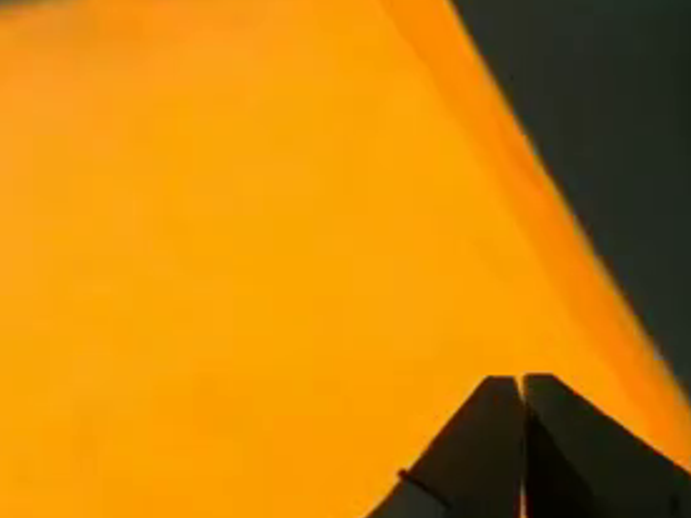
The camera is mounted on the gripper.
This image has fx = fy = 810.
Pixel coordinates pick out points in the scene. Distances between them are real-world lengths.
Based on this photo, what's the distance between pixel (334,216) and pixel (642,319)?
8.8 centimetres
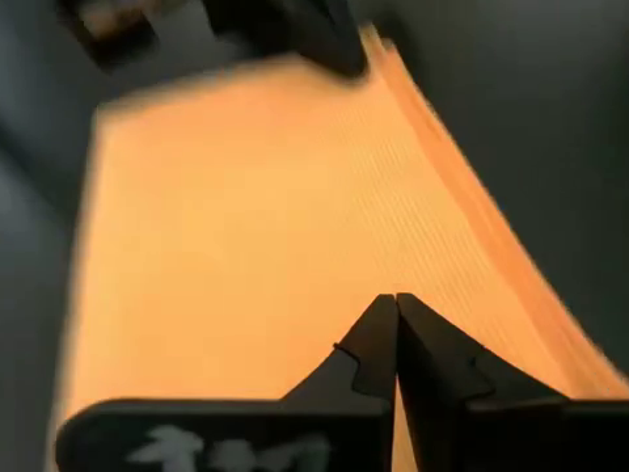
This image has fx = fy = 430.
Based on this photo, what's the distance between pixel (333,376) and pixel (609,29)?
22.9 centimetres
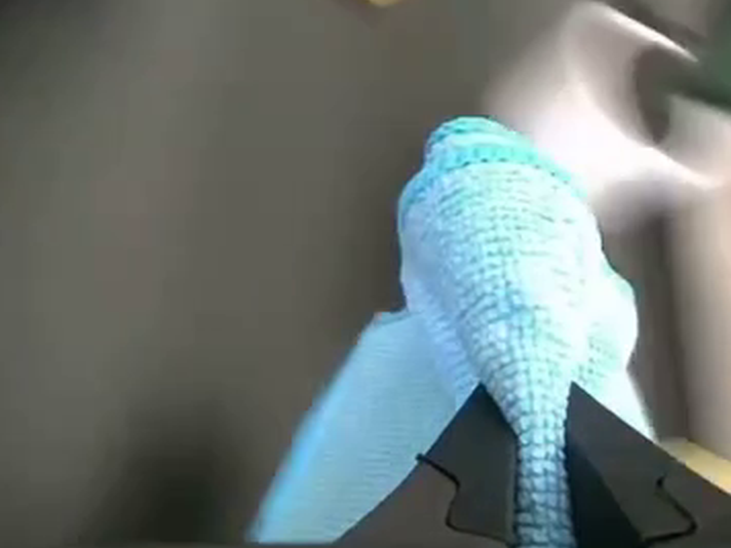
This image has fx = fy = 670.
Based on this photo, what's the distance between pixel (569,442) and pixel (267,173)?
25.7 centimetres
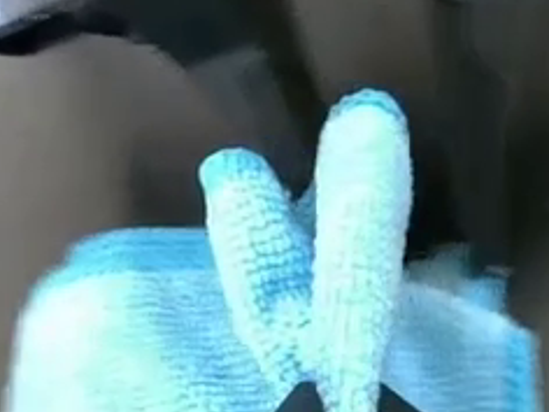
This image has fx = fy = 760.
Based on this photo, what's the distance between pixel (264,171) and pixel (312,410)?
6.1 centimetres
